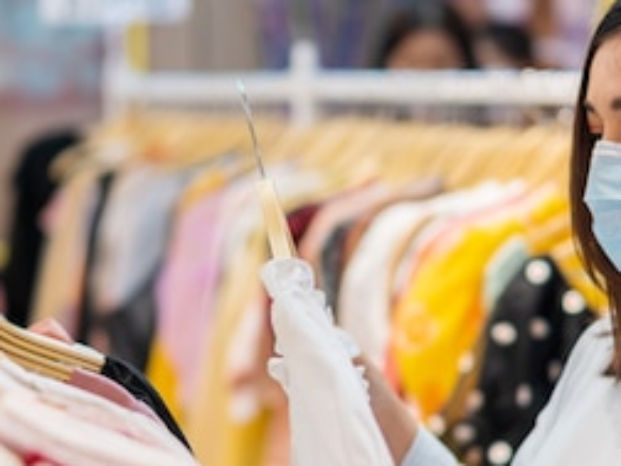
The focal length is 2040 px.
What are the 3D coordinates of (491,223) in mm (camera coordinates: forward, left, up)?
(2859, -254, 14)

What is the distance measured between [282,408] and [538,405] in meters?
0.72

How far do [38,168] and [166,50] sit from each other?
180 cm

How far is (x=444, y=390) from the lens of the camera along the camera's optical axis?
2.76 m

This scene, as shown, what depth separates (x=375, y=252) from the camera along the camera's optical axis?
301 centimetres

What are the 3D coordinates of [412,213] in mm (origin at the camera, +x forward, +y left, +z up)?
(3039, -152, 29)

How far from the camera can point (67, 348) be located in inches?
62.7

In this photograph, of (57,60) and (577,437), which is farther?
(57,60)

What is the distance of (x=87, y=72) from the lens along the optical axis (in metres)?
7.47

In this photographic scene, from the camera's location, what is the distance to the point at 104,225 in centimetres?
448

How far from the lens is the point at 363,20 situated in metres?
7.25

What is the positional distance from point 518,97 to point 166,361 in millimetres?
1223

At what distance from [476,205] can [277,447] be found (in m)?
0.62

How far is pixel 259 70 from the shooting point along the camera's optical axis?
7274 mm

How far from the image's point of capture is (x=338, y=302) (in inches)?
121

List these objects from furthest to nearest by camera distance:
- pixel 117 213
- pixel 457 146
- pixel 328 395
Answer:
pixel 117 213 > pixel 457 146 > pixel 328 395

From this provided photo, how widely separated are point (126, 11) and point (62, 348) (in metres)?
3.55

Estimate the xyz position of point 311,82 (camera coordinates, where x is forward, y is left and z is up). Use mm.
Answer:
(3987, -3, 293)

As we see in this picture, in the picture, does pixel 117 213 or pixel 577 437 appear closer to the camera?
pixel 577 437

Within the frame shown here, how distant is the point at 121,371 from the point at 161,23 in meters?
5.63

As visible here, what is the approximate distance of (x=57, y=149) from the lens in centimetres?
560

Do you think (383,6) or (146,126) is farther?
(383,6)

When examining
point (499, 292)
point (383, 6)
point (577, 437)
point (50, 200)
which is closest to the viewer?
point (577, 437)
